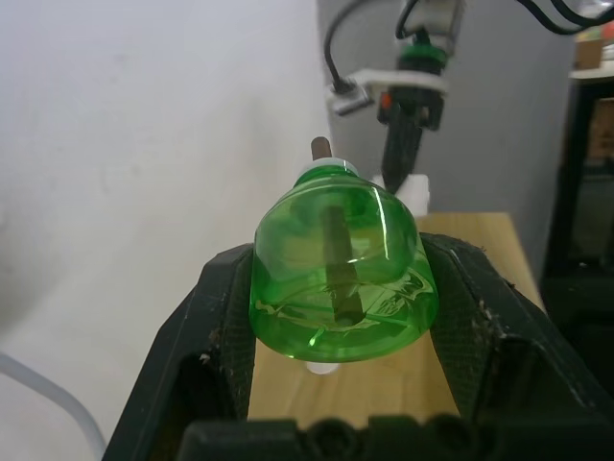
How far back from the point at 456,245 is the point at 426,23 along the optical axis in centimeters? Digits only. 22.4
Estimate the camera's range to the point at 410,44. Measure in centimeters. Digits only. 32.1
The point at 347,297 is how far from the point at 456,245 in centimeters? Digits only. 3.0
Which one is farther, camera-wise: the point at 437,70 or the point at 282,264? point at 437,70
